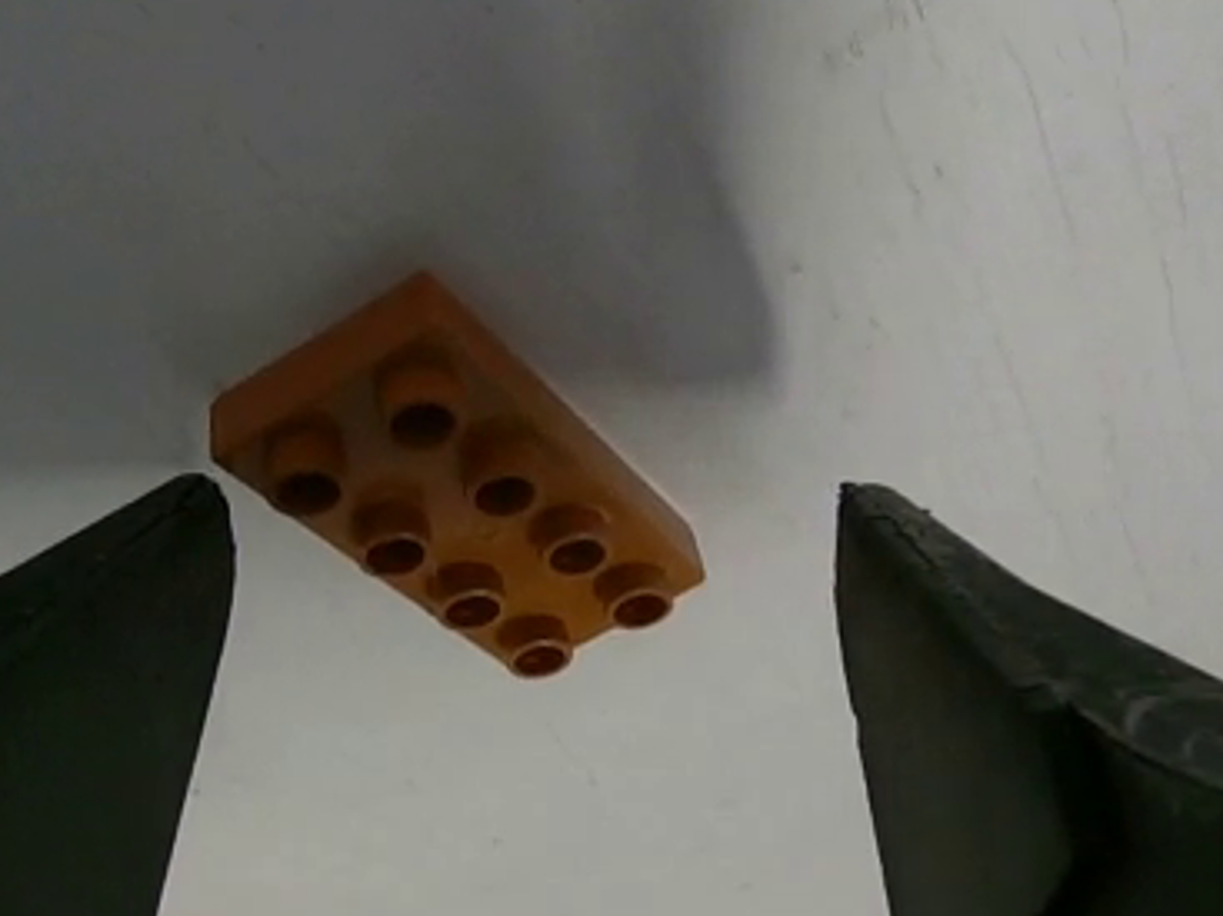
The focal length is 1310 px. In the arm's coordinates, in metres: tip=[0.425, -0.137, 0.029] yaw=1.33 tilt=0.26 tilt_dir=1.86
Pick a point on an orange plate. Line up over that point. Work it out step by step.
Orange plate: at (404, 434)
Spot straight below the gripper: (520, 481)
Gap right in the picture ≈ -0.013 m
Gap up in the picture ≈ 0.009 m
Picture right, in the arm's axes = (cos(yaw), sin(yaw)) = (cos(1.33), sin(1.33)) = (0.238, 0.971)
Picture up, in the arm's axes = (-sin(yaw), cos(yaw)) = (-0.971, 0.238)
Move = gap right × picture right + gap up × picture up = -0.013 × (0.238, 0.971) + 0.009 × (-0.971, 0.238) = (-0.012, -0.010) m
Target = tip + move = (0.425, -0.137) + (-0.012, -0.010) = (0.413, -0.147) m
Length of the move = √((-0.012)² + (-0.010)²) = 0.016 m
Already lined up (within 0.02 m)? 0.016 < 0.02, so yes
